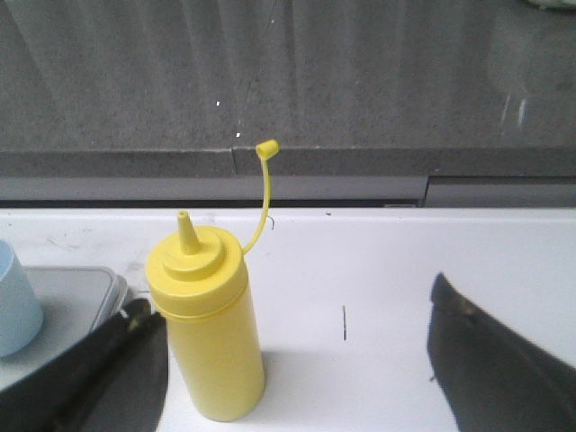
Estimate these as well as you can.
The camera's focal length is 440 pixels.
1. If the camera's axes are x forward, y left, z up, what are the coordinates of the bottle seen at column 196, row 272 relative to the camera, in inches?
(10.1, 2.0, -1.5)
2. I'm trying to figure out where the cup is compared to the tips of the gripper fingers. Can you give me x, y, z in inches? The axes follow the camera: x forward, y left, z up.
(9.0, 8.2, -1.9)
